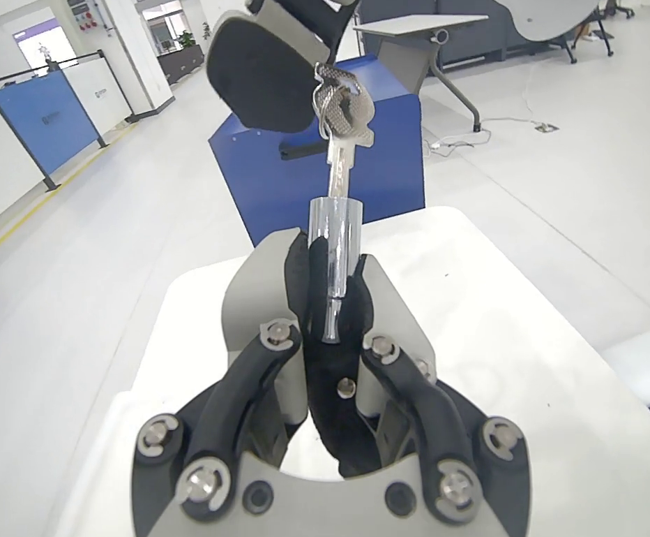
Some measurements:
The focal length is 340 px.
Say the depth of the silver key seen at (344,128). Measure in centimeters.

~12.1 centimeters

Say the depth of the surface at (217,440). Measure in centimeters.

~6.7 centimeters

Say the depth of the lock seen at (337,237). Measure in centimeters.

~11.1 centimeters

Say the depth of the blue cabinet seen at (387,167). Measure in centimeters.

~66.5 centimeters

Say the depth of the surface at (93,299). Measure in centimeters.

~178.6 centimeters

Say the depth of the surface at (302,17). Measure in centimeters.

~15.6 centimeters

